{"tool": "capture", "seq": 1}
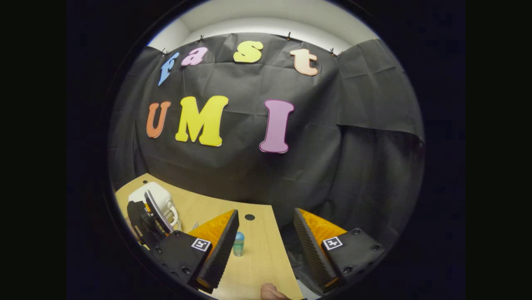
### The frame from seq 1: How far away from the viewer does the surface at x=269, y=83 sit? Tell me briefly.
About 0.664 meters.

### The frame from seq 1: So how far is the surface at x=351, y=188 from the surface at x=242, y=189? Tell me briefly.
I get 0.667 meters.

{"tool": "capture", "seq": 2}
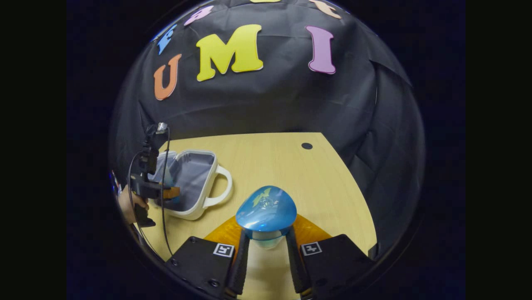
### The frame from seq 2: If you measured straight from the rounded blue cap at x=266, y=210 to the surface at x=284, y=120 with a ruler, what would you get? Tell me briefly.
The distance is about 0.694 meters.

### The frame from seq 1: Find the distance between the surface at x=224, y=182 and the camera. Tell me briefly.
That's 0.787 meters.

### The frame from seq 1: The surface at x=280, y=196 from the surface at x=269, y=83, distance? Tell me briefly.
~0.769 meters

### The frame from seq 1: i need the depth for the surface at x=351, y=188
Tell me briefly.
That's 0.691 meters.

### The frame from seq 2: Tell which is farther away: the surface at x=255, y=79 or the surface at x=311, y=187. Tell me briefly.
The surface at x=255, y=79, I'd say.

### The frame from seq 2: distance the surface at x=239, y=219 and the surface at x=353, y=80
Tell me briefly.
About 0.874 meters.

